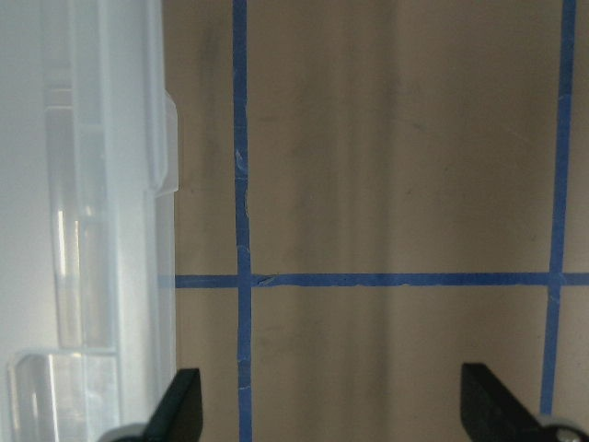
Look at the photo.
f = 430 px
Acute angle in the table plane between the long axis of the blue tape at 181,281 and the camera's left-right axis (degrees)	0
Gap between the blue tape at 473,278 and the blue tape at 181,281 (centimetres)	1.2
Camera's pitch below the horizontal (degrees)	84
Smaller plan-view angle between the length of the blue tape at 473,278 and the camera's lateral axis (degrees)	0
